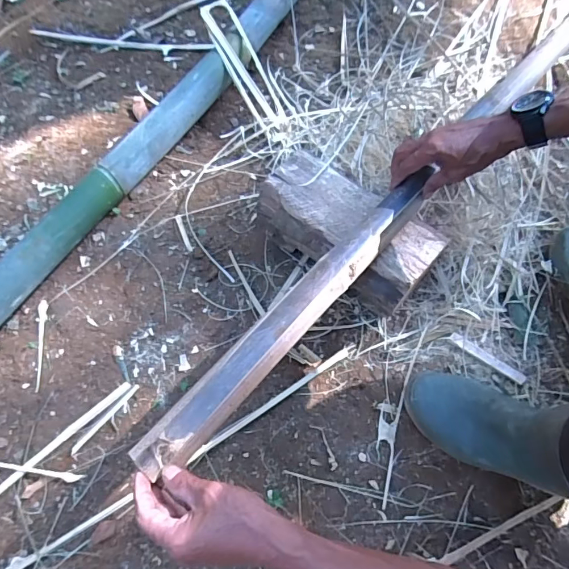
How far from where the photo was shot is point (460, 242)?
680 mm

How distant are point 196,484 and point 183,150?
657 millimetres

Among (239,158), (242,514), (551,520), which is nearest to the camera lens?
(242,514)

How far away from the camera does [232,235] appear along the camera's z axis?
2.541 ft

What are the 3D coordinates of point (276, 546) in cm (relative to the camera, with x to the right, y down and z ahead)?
(-0.6, 20.3, 33.7)

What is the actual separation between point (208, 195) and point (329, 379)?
401 mm

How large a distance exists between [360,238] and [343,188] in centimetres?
14.5

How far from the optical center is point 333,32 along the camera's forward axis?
949 millimetres

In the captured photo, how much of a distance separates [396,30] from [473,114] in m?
0.397

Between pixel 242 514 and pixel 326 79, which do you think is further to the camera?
pixel 326 79

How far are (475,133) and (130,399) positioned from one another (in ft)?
1.996

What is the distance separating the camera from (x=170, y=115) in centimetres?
79.3

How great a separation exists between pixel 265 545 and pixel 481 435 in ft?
1.156

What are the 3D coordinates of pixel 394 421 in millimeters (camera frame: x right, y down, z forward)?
(159, 197, 623)

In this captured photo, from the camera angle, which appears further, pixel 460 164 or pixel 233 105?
pixel 233 105

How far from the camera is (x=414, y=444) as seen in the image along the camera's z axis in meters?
0.611

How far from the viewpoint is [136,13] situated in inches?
40.15

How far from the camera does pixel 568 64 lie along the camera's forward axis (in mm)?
867

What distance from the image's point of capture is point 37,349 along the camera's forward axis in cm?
71.7

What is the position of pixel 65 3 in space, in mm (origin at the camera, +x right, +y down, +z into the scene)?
(-519, -667, 1027)

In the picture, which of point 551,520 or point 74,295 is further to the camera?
point 74,295

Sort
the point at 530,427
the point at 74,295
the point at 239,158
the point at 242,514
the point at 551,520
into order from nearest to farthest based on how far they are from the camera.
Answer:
the point at 242,514 → the point at 530,427 → the point at 551,520 → the point at 74,295 → the point at 239,158

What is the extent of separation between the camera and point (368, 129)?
730 millimetres
